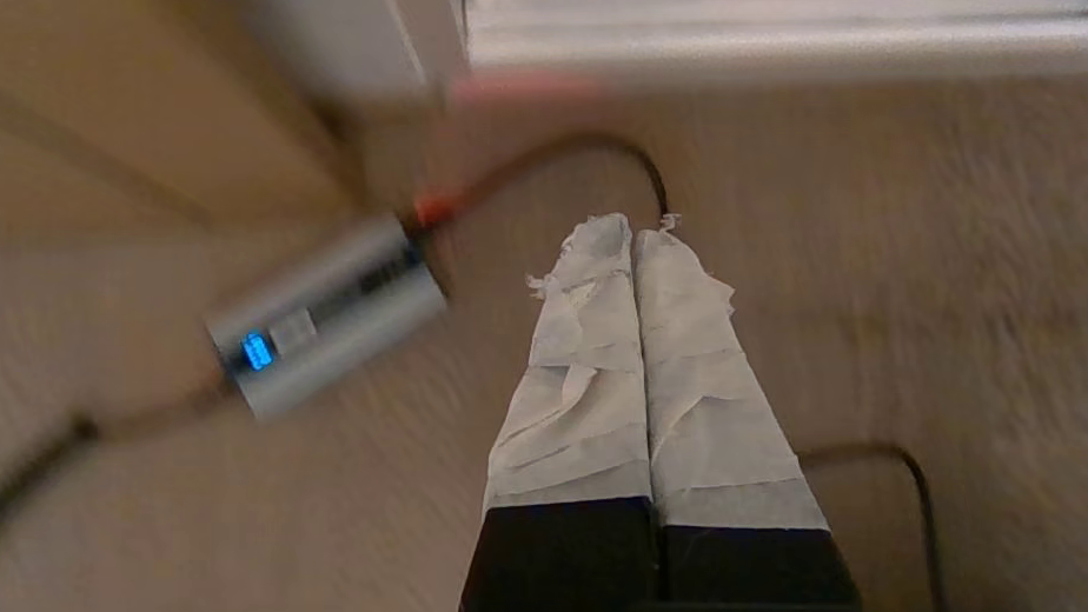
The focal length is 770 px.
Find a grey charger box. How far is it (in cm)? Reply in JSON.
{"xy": [332, 311], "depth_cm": 77.7}
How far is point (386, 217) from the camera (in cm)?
79.4
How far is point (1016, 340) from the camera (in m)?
0.820
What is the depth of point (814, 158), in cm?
85.6
